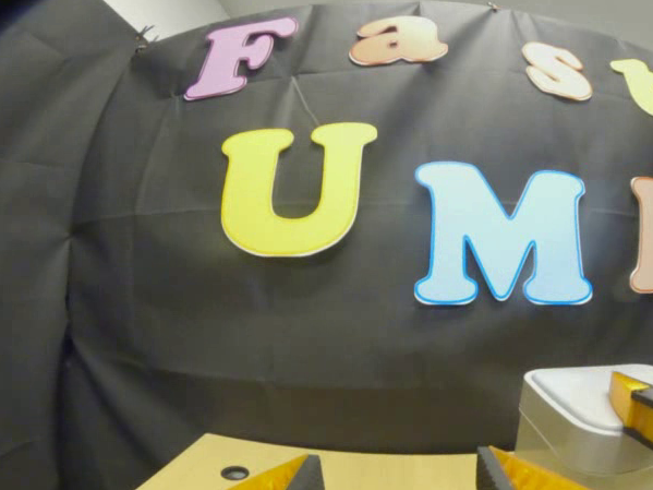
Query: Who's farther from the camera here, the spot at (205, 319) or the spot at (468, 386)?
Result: spot at (205, 319)
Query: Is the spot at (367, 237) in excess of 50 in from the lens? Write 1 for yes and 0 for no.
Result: 0
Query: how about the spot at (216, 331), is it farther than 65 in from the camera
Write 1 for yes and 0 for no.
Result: 0
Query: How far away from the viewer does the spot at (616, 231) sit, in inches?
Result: 25.3
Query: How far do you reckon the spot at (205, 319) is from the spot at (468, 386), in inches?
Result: 24.0
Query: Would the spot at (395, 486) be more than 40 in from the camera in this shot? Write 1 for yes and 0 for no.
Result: 0
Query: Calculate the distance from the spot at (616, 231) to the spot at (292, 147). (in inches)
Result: 32.7
